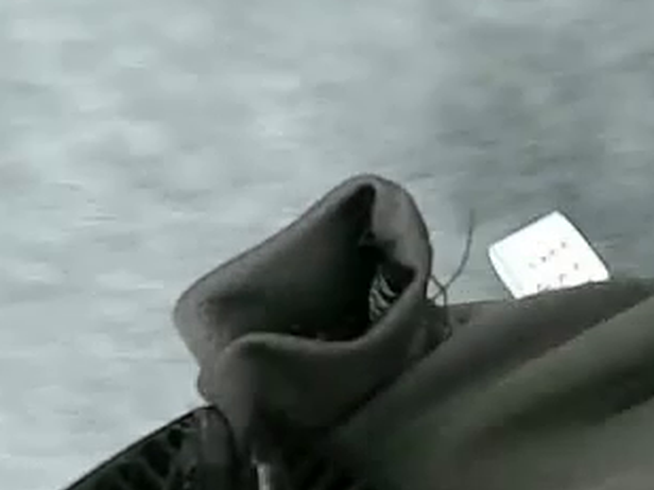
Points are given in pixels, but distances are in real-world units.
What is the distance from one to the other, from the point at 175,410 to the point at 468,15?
97mm

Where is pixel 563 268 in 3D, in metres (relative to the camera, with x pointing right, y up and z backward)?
(0.045, -0.005, -0.188)

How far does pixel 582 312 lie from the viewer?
178 millimetres

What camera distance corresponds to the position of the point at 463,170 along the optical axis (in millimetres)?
182

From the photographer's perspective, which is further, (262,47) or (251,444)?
(262,47)

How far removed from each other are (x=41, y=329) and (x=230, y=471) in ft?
0.27

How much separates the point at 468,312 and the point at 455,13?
53 millimetres

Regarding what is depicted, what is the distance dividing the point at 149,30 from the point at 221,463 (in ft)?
0.28

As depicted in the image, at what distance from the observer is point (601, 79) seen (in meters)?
0.18

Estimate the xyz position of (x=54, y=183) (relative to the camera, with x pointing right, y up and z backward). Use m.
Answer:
(-0.052, 0.012, -0.181)

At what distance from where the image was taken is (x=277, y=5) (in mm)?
171

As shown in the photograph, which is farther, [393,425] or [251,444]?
[393,425]

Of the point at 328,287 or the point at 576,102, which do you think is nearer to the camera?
the point at 328,287

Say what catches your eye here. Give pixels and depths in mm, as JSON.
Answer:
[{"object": "small white label", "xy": [546, 251], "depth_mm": 187}]

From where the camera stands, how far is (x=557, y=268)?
18.8 centimetres

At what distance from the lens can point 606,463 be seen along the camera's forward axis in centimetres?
17.8

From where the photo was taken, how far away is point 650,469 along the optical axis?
0.18 m

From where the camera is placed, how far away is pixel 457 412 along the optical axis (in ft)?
0.55
